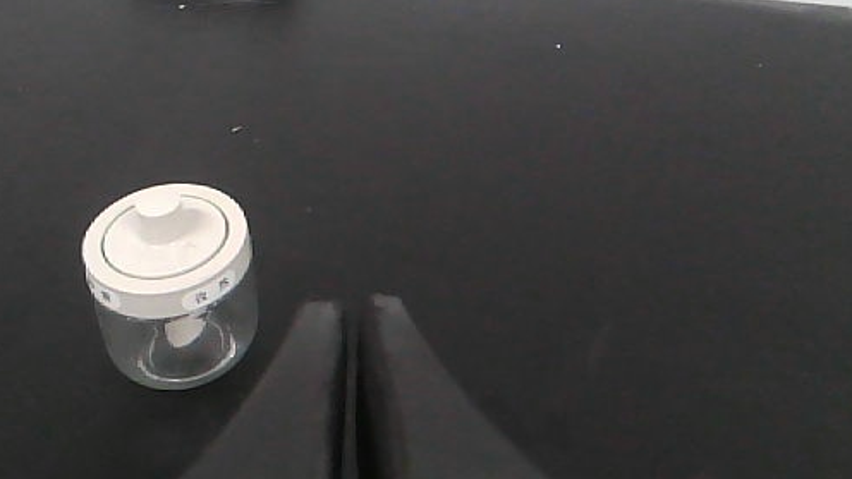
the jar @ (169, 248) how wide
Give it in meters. 0.075 meters
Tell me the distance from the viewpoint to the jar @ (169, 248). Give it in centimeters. 40.1 centimeters
